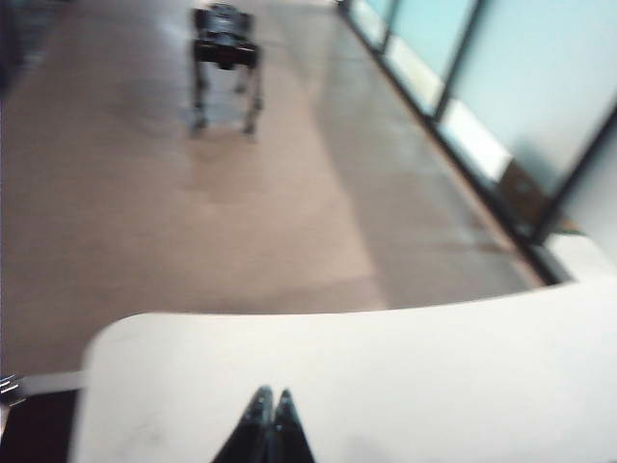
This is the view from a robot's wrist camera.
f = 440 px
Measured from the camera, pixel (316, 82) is 294.3 centimeters away.
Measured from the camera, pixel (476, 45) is 221.6 centimeters away.
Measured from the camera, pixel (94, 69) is 253.2 centimeters away.
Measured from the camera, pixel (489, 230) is 199.2 centimeters away.
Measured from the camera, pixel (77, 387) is 63.2 centimeters away.
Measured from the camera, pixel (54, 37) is 278.9 centimeters away.
